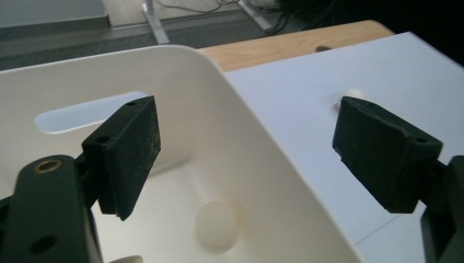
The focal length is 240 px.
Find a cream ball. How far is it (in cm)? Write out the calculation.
Location: (217, 224)
Edge pixels: (216, 201), (216, 248)
Size in pixels = 248 - 201 = 47 px
Actual size ≈ 4.6 cm
Depth = focal length · actual size / size in pixels = 240 · 4.6 / 47 = 23.5 cm
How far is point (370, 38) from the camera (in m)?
0.591
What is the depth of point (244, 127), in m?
0.165
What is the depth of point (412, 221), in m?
0.281
